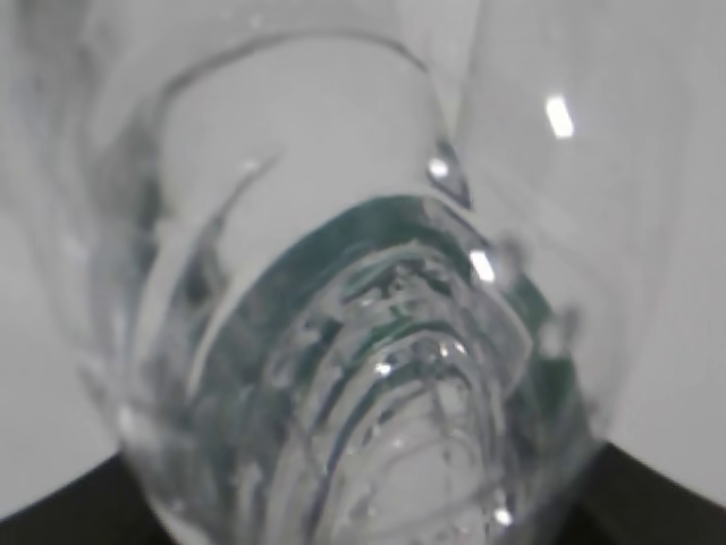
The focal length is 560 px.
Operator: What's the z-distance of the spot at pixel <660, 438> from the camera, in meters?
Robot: about 0.431 m
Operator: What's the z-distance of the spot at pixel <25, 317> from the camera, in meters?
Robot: about 0.268 m
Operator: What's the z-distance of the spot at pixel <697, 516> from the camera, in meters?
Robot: about 0.062 m
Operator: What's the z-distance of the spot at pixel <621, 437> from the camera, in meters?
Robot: about 0.434 m
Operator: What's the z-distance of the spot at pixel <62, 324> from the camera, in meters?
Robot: about 0.282 m
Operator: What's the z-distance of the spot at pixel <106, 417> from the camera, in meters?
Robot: about 0.301 m
